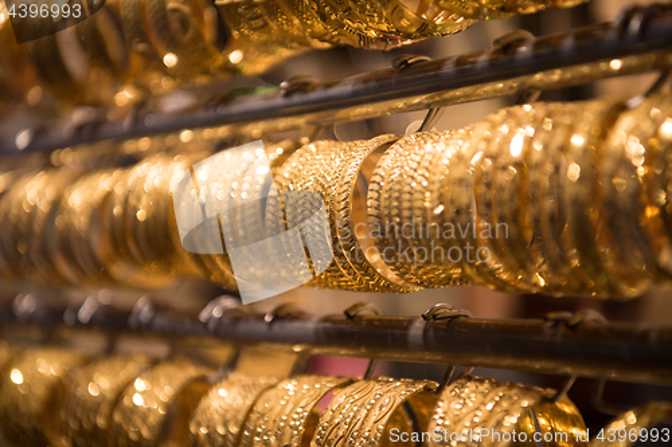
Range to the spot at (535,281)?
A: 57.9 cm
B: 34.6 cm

B

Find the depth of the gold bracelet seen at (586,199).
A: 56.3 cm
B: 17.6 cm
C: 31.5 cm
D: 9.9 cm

C

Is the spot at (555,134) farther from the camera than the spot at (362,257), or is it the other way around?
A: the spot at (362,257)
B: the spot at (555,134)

A

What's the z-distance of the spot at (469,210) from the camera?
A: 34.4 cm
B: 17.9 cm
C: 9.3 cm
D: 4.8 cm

A

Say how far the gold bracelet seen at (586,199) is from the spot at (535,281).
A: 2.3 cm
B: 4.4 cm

B

